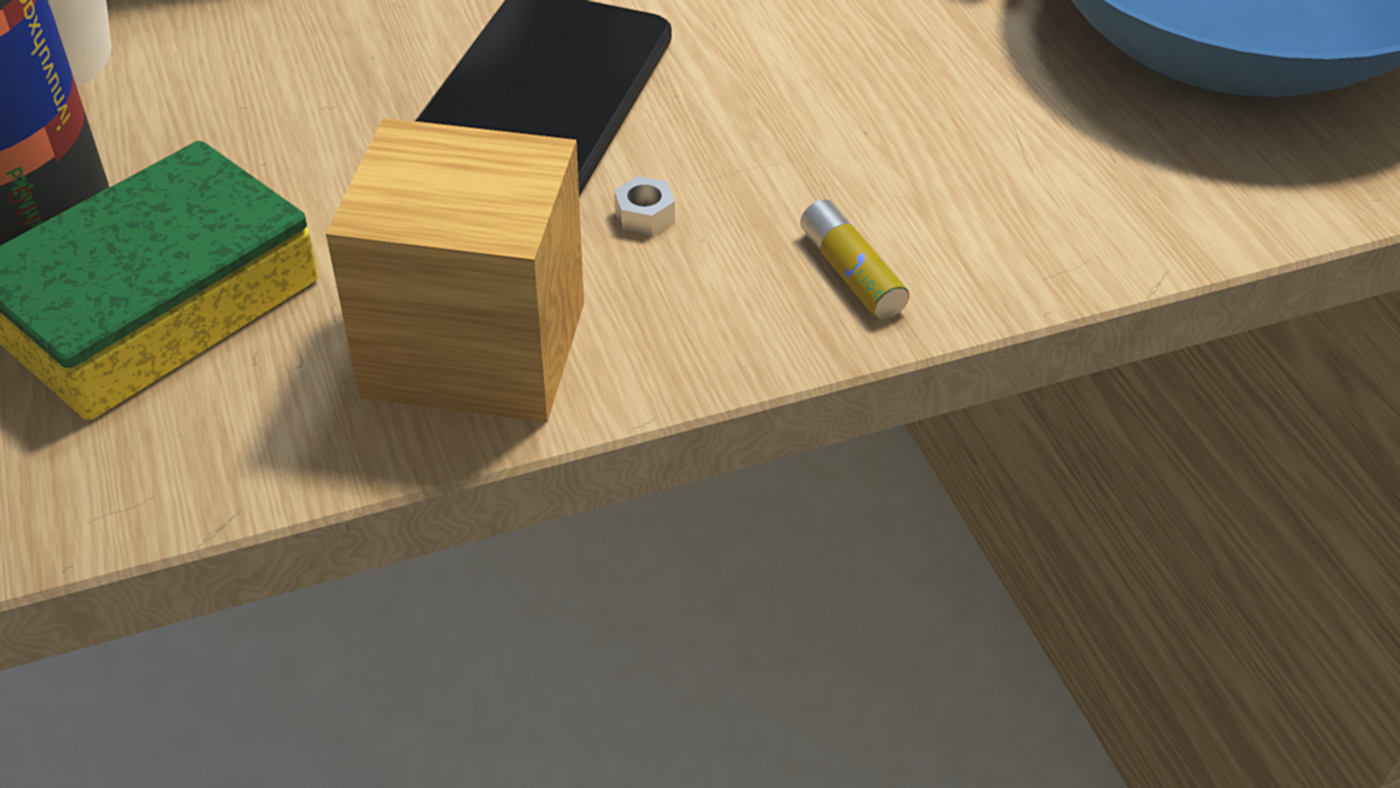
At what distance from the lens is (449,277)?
45.2 centimetres

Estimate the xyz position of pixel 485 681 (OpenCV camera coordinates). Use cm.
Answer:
(-18.1, 24.3, 132.6)

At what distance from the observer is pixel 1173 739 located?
1.175 metres

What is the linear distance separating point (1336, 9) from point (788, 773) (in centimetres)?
80.1

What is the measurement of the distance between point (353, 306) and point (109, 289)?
8.2 centimetres

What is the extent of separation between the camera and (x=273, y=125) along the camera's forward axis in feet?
1.943

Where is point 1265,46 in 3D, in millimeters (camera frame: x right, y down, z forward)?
(227, -140, 632)

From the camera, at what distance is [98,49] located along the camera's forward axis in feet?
1.992

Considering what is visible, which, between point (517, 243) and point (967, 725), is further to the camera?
point (967, 725)

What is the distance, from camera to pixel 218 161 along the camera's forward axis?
1.738 ft

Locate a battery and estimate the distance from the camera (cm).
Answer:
[854, 259], 52.6 cm

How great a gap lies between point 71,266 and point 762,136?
249 millimetres

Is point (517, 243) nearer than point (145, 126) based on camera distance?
Yes

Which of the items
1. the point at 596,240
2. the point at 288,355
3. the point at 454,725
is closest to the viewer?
the point at 288,355

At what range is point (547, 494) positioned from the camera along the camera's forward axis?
19.32 inches

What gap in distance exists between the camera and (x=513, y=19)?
0.628 meters

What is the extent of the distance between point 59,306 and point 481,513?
0.143 m

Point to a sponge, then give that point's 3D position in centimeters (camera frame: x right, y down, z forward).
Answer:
[148, 276], at (-17.2, -3.7, 49.0)

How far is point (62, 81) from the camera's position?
507mm
